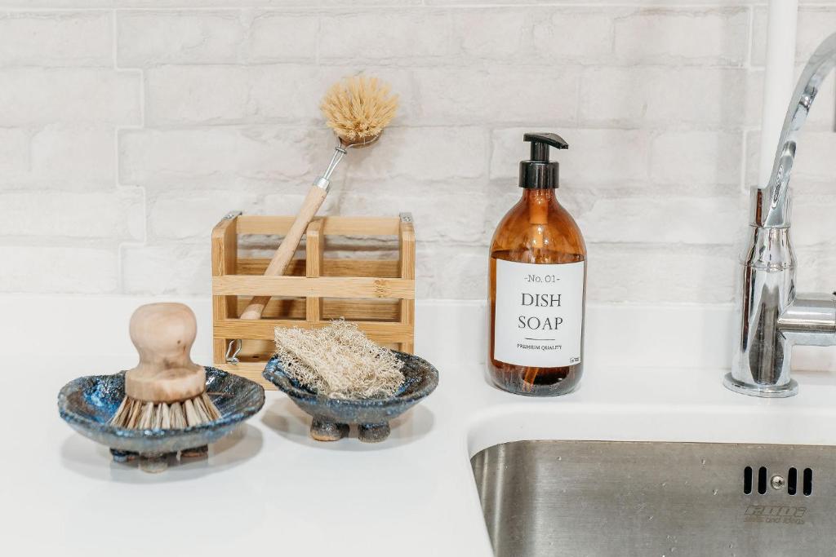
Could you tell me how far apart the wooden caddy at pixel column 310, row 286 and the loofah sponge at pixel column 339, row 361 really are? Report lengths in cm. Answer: I get 11.1 cm.
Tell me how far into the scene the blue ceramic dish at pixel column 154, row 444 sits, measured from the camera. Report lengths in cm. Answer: Somewhere near 88.8 cm.
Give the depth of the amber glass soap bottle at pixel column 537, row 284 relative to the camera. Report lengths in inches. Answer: The depth is 41.1 in.
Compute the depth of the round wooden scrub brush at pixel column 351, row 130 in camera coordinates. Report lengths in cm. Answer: 107.2 cm or so.
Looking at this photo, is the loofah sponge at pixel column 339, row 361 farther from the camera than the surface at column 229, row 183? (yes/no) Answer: No.
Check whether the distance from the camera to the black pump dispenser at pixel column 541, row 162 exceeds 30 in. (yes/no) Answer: Yes.
